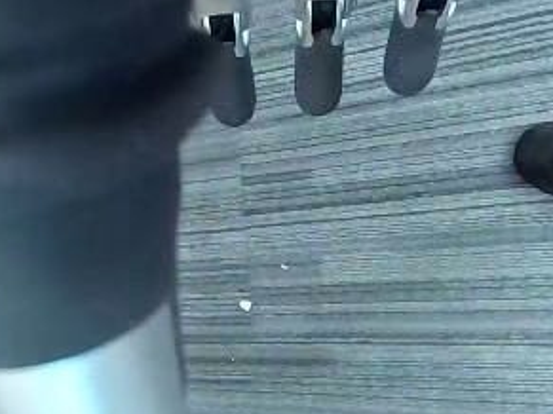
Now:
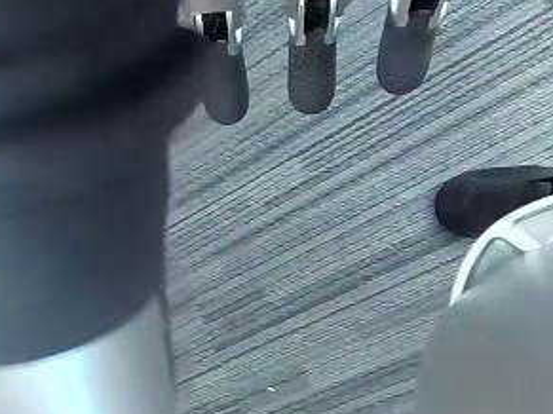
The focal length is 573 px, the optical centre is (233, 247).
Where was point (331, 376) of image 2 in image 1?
[345, 274]
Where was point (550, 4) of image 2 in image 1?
out of view
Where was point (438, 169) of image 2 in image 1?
[535, 109]
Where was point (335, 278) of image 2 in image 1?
[386, 183]
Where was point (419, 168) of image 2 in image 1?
[514, 100]
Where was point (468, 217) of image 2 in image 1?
[547, 168]
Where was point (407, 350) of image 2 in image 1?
[428, 274]
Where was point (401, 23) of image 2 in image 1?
on the gripper
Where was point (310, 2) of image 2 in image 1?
on the gripper
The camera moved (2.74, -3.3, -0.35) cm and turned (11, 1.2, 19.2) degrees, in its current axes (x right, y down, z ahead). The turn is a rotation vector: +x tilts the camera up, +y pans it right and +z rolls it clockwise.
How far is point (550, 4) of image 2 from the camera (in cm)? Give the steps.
Match in image 1: out of view, so can't triangulate
Estimated depth ~ 53.1 cm
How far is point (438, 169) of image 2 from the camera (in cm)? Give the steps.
Match in image 1: (535, 109)
Lens distortion: small
Without the rotation = (535, 109) rotated by (-11, -1.2, -19.2) degrees = (467, 136)
Disparity in y = 136 - 169 = -33 px
Pixels from centre = 136 - 247 = -111 px
Depth = (focal length * move down - pixels from centre * move ahead) / disparity = (573 * (-3.3) - (-111) * (-0.35)) / (-33) = (-1890.9 - 38.85) / (-33) = -1929.75 / (-33) = 58.5 cm
